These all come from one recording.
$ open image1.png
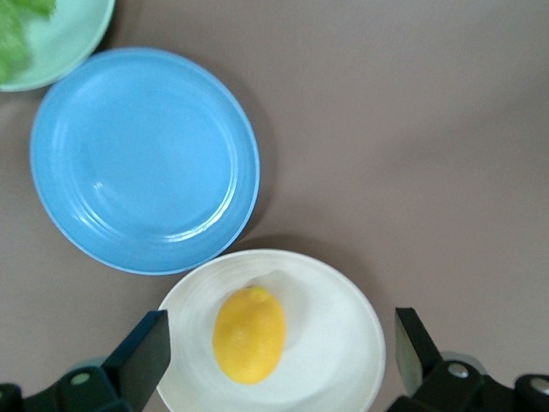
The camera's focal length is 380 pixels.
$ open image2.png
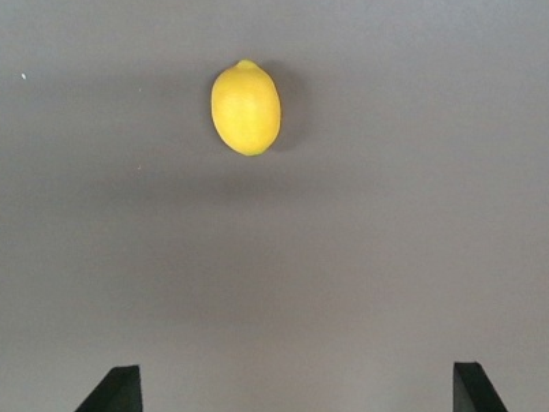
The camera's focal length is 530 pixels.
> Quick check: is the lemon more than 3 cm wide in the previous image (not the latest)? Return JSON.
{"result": true}
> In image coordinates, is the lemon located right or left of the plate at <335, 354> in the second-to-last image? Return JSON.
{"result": "left"}
